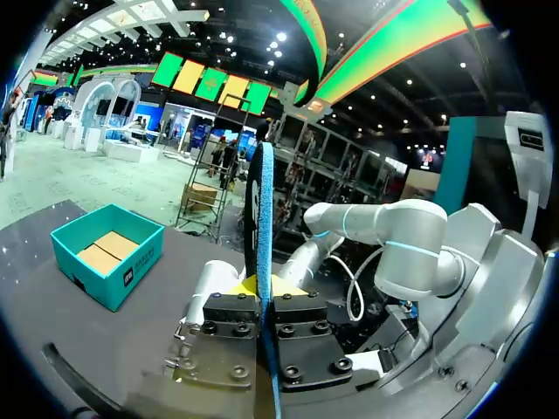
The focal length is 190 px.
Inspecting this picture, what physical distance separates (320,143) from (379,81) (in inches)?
157.73

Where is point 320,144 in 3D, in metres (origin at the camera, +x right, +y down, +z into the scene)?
(0.573, -0.791, 2.121)

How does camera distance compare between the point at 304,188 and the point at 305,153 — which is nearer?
the point at 305,153

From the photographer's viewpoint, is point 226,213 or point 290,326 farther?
point 226,213

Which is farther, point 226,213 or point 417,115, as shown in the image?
point 417,115

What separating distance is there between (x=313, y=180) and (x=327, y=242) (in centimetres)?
184.4

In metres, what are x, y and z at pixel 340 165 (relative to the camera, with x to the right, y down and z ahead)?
(0.851, -0.556, 2.207)

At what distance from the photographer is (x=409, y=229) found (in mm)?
248

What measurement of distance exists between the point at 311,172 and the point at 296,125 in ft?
2.065

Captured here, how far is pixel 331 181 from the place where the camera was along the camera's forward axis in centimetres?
231.6

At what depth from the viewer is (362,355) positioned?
67.1cm

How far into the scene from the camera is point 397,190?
4.582 meters

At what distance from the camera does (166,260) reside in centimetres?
65.0

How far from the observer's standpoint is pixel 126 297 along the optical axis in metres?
0.385

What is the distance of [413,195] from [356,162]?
12.251 feet

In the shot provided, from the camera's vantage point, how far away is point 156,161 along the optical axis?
5.103m

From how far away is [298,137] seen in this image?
2085 millimetres

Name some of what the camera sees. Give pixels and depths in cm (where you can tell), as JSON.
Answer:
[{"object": "insole", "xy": [263, 219], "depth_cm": 9.7}, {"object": "box", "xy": [109, 253]}]
